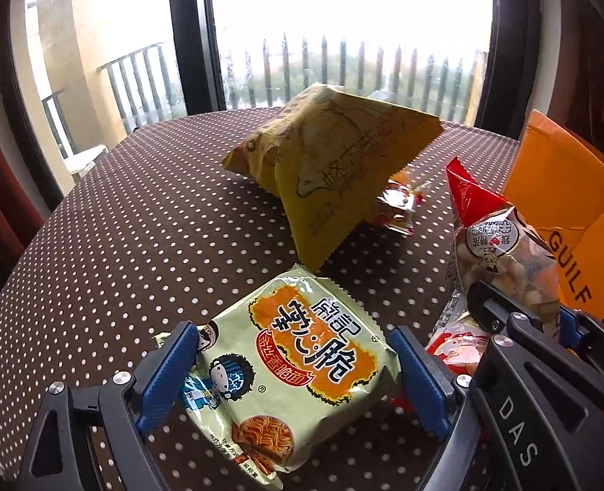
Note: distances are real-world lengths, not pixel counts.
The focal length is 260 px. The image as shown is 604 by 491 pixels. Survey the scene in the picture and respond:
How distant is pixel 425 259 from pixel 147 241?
0.20 meters

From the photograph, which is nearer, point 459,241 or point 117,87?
point 459,241

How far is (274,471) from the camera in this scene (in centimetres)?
6.9

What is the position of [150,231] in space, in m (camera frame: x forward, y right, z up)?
(0.185, -0.122, 0.012)

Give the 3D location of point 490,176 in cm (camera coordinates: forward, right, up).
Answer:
(25.2, 23.4, 8.7)

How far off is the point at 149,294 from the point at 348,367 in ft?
0.42

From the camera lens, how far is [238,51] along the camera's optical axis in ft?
4.64

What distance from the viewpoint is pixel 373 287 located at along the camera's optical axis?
148mm

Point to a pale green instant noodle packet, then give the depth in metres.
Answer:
[294, 366], 0.094 metres

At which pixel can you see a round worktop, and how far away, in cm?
(121,231), 18.6 cm

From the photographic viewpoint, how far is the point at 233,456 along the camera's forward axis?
0.07m

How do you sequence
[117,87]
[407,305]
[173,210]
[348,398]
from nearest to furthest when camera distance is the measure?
[348,398], [407,305], [173,210], [117,87]

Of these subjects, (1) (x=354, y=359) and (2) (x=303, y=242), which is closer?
(1) (x=354, y=359)

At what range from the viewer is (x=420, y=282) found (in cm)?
14.9

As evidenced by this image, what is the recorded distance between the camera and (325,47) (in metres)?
1.40

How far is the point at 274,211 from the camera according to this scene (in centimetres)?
19.7

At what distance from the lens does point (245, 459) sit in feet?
0.23

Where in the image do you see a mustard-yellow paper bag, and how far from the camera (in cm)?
(332, 159), 14.6 cm

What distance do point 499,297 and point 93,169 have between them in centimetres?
46.6

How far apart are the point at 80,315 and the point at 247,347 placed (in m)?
0.14
